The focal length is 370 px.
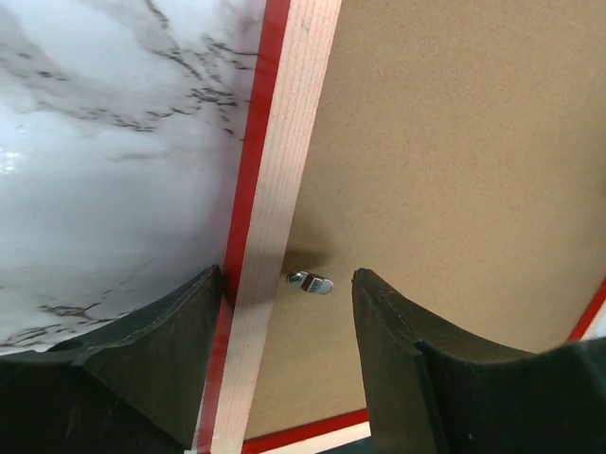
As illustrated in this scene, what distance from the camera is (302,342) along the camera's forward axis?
18.7 cm

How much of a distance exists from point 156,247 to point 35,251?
0.121ft

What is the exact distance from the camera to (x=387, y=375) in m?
0.092

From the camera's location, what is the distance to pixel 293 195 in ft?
0.443

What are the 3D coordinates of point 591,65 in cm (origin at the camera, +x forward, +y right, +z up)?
(18.9, 14.7, 8.6)

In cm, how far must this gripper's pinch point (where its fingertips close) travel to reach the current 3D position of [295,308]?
3.1

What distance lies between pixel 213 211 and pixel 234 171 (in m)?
0.017

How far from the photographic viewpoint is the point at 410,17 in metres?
0.134

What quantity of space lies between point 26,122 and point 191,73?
0.048 m

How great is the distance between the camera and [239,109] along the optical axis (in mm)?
127

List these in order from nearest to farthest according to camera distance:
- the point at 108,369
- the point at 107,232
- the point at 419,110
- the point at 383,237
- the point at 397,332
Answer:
1. the point at 108,369
2. the point at 397,332
3. the point at 107,232
4. the point at 419,110
5. the point at 383,237

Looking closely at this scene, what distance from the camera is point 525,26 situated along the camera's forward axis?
6.30 inches

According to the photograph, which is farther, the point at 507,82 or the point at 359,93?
the point at 507,82

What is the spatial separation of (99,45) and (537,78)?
18.6 cm

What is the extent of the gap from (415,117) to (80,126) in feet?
0.404

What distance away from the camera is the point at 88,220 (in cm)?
12.2

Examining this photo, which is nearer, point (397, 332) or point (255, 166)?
point (397, 332)

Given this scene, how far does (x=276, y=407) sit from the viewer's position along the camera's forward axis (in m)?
0.201

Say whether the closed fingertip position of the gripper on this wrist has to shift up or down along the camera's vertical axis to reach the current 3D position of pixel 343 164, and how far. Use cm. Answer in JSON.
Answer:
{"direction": "up", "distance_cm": 4.6}

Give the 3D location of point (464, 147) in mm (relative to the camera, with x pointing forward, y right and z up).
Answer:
(174, 75, 40)

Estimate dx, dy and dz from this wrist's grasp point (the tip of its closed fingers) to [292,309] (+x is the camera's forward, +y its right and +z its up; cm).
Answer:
(2.5, 0.0, -1.8)

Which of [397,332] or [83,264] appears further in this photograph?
[83,264]

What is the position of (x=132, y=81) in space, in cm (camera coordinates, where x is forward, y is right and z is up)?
(11.0, -5.2, 4.5)

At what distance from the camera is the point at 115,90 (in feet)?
0.356

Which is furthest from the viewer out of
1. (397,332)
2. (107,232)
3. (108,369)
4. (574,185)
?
(574,185)

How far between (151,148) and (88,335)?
6.3cm

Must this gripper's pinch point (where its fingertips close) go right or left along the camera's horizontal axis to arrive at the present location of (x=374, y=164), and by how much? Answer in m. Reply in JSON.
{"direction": "right", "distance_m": 0.035}
